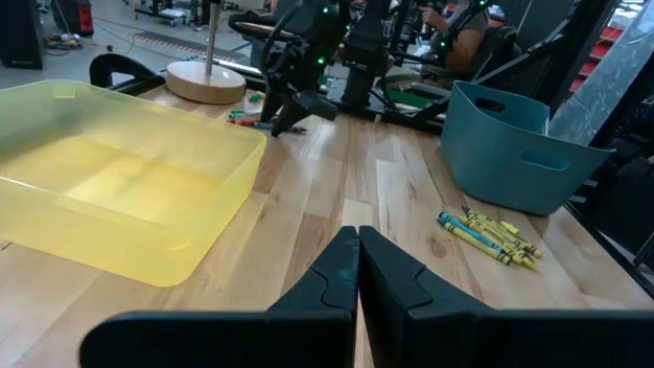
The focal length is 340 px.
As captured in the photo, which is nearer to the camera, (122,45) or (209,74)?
(209,74)

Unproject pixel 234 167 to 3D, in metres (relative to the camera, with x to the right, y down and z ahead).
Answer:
(-0.108, -0.019, 0.396)

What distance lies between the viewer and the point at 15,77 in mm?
2589

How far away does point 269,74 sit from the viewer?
468mm

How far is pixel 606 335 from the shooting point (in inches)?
1.39

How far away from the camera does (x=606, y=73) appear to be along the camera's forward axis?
243.1 cm

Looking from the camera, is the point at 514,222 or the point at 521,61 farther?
the point at 521,61

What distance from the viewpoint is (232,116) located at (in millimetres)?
563

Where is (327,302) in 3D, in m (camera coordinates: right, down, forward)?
(0.000, 0.021, 0.060)

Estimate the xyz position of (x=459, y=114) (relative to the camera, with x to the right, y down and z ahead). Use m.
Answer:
(0.207, -0.109, 0.526)

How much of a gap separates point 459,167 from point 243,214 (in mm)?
340

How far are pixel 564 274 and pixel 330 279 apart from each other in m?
0.427

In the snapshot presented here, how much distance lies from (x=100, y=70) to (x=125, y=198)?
0.365 metres

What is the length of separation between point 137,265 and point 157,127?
0.201m

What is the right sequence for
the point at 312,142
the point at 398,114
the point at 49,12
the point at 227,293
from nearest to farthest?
the point at 227,293 < the point at 312,142 < the point at 398,114 < the point at 49,12

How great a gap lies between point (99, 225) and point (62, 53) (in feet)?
13.391

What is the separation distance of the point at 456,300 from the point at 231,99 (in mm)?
622

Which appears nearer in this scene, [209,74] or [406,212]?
[406,212]

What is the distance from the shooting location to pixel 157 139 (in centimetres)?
39.6

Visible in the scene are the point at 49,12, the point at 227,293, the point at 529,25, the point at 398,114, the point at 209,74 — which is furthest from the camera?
the point at 49,12

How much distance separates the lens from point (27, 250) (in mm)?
257

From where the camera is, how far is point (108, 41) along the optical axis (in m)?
3.777

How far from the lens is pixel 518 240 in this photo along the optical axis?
1.359ft
